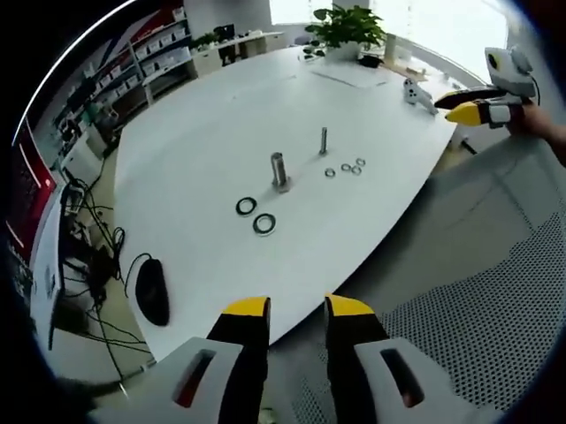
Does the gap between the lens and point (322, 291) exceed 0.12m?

Yes.

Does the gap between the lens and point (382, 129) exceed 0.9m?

No.

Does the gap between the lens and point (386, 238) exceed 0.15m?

Yes.

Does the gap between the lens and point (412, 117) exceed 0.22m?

Yes.

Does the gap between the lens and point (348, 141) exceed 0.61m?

No.

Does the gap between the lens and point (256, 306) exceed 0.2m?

No.

